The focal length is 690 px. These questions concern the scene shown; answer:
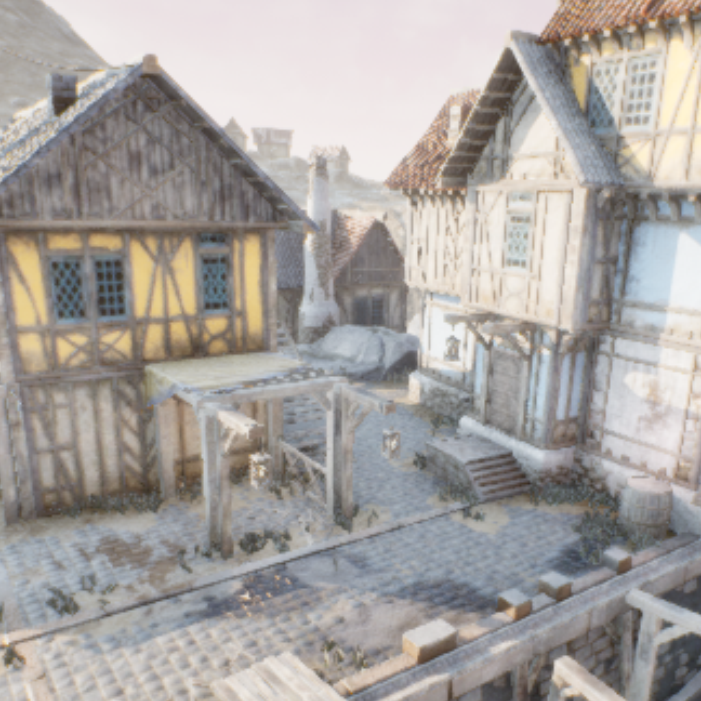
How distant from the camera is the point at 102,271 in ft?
47.6

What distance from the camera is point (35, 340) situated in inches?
553

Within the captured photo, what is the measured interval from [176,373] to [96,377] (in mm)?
1821

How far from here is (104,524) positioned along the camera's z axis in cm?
1435

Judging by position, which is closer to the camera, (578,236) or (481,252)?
(578,236)

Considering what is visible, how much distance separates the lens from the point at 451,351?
16763 millimetres

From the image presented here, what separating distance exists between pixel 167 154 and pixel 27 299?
13.0ft

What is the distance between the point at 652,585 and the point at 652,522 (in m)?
1.69

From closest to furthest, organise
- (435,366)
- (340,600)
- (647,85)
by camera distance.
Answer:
(340,600)
(647,85)
(435,366)

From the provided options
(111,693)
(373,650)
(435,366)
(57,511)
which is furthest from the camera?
(435,366)

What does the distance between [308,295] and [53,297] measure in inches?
616

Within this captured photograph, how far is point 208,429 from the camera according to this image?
12873 mm

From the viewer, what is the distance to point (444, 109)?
23040 millimetres

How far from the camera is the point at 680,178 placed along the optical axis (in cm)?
1319

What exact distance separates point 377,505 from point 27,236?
8.87 metres

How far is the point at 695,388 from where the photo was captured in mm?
13768

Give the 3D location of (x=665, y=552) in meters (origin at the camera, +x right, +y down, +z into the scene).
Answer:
(6.20, 4.00, 12.95)

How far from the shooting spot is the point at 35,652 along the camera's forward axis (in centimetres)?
1016

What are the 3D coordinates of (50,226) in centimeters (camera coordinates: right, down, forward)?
(-555, -224, 1358)

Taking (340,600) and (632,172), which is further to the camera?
(632,172)

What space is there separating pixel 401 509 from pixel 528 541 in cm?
295

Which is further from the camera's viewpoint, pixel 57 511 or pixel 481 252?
pixel 481 252

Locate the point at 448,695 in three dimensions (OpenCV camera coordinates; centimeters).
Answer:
(144, 504, 955)
